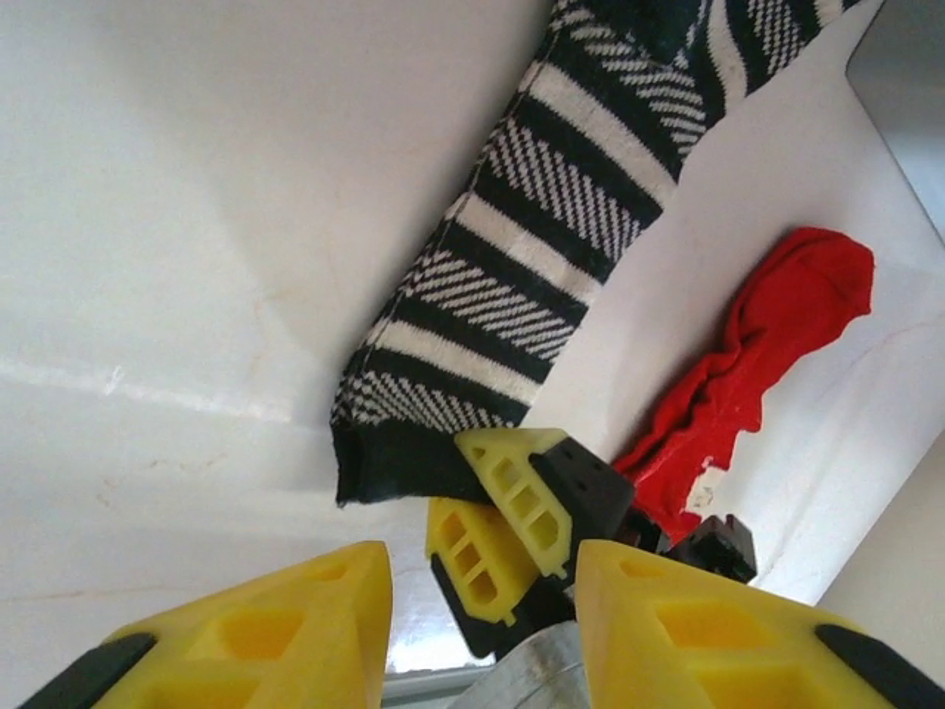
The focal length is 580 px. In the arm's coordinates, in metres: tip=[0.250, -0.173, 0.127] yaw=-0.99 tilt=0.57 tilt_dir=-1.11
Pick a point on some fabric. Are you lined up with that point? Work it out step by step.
Fabric: pixel (628, 80)
Going straight down, the gripper lands at: (281, 319)
Gap right in the picture: about 0.114 m
Gap up in the picture: about 0.061 m
Picture right, in the arm's axes = (cos(yaw), sin(yaw)) = (cos(-0.99), sin(-0.99)) = (0.549, -0.836)
Picture up, in the arm's axes = (-sin(yaw), cos(yaw)) = (0.836, 0.549)
Move = gap right * picture right + gap up * picture up = 0.114 * (0.549, -0.836) + 0.061 * (0.836, 0.549) = (0.114, -0.062) m
Goal = tip + move = (0.250, -0.173) + (0.114, -0.062) = (0.364, -0.235) m
Length of the move = sqrt(0.114^2 + (-0.062)^2) = 0.130 m
Lined up (within 0.02 m)? 0.130 >= 0.02, so no
